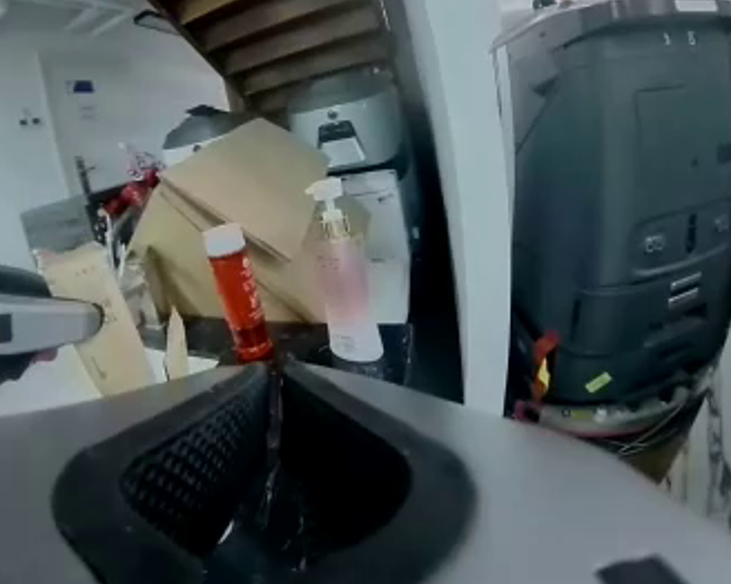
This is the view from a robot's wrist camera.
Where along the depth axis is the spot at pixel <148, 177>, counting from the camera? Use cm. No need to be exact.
Maybe 87 cm.
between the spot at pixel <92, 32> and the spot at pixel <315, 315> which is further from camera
The spot at pixel <92, 32> is further away.
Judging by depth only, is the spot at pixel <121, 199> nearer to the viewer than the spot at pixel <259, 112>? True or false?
True.
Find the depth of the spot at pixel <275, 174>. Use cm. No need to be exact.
66 cm or so.
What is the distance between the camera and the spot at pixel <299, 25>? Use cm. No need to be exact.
Close to 171 cm.
